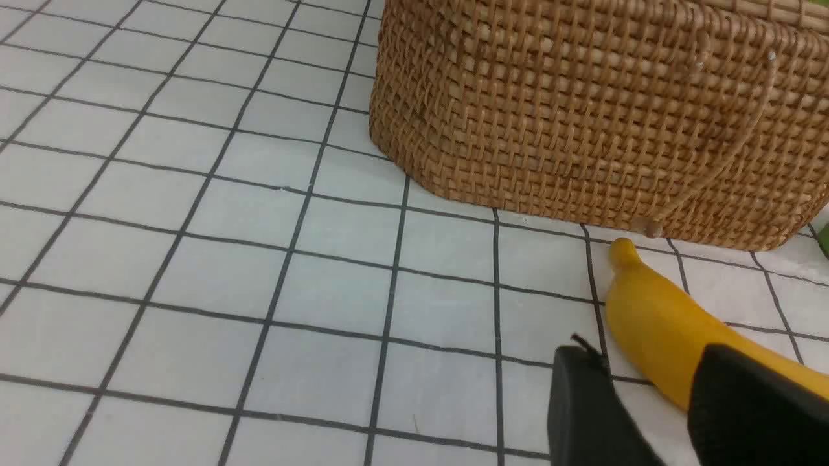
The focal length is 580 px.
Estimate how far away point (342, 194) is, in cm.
29.1
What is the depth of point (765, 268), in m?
0.307
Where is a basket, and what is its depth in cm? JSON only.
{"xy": [617, 114], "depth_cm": 26.0}
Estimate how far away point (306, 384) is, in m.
0.218
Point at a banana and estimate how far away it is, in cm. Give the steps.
Position in the image: (663, 329)
Opposite edges: (668, 397), (720, 322)
Apparent size = sqrt((720 - 668)^2 + (397 - 322)^2) = 91 px
True size: about 3.7 cm
Depth = focal length * true size / apparent size = 580 * 3.7 / 91 = 23.6 cm
